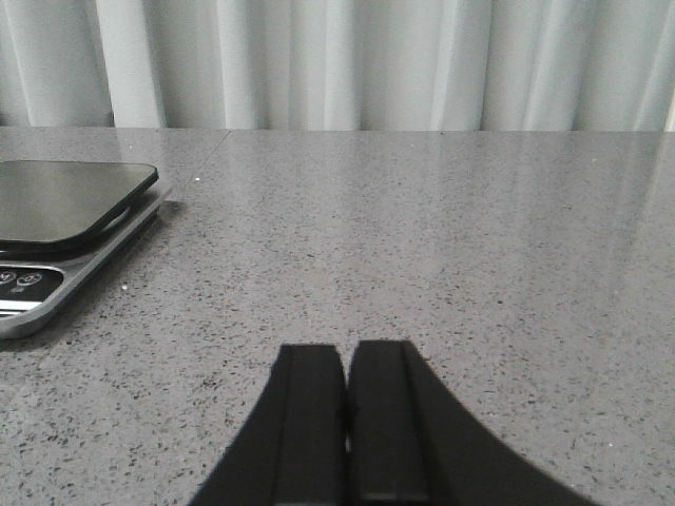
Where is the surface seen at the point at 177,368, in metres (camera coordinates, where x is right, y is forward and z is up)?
(-0.075, 0.249, -0.061)

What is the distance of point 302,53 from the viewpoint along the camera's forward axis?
0.675 metres

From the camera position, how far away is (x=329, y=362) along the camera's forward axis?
10.0 cm

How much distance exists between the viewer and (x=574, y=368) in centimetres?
25.1

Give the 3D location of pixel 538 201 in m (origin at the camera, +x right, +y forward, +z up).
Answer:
(0.177, 0.453, 0.034)

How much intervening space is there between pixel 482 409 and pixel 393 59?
1.794ft

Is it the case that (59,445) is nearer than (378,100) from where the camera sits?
Yes

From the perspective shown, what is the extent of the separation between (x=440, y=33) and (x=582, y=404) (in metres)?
0.537

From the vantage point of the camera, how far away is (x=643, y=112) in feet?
2.217

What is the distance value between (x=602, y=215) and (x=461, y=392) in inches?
10.34

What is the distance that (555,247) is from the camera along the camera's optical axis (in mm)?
371

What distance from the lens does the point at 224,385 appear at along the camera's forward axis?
23.9 centimetres

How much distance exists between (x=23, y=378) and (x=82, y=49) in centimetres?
56.3

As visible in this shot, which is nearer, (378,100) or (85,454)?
(85,454)

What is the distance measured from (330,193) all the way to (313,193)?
0.015 meters

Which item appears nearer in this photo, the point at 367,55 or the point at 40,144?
the point at 40,144

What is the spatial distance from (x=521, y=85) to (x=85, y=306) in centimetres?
59.6

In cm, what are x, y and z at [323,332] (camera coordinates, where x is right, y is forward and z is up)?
(-0.6, 27.6, -4.9)

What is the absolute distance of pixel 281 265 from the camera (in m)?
0.343

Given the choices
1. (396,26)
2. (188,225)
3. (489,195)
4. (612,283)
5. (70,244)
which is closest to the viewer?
(70,244)

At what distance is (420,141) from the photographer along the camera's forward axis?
636mm

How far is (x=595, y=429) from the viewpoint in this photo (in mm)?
217

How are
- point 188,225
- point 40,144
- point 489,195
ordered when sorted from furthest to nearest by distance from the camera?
point 40,144 → point 489,195 → point 188,225
